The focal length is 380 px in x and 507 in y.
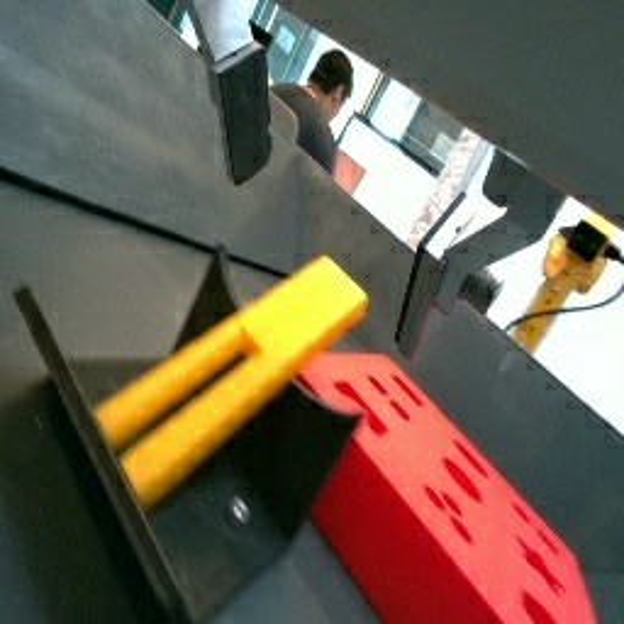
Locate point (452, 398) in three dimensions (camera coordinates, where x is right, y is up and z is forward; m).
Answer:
(0.220, -0.097, 0.565)

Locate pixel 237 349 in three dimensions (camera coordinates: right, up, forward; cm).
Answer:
(-3.5, -1.5, 20.1)

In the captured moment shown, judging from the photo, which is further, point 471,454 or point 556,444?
point 556,444

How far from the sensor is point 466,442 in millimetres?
396

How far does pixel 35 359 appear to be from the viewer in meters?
0.19

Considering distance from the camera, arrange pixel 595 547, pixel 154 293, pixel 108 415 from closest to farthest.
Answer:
1. pixel 108 415
2. pixel 154 293
3. pixel 595 547

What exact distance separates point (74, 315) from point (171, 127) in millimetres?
269

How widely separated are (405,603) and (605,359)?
2838mm

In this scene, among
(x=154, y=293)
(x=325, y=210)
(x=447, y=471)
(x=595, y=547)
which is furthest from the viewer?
(x=325, y=210)

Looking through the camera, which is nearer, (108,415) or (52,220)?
(108,415)

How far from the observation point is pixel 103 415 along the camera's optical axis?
0.533 feet

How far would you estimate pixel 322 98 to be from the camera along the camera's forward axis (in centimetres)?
207.0

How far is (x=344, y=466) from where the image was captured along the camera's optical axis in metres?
0.23

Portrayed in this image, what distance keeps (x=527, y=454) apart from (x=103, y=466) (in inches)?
21.68

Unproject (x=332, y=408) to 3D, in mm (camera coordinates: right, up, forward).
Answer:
(14, -37, 196)

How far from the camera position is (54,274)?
24.9 centimetres

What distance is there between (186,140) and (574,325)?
2764 millimetres

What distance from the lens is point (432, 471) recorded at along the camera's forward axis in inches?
10.65

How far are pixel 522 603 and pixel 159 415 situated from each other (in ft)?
0.75

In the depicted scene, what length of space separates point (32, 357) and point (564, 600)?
347 mm

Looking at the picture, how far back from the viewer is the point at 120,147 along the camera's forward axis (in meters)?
0.38

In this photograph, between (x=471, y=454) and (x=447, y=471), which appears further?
(x=471, y=454)

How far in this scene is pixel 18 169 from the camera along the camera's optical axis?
0.29 metres
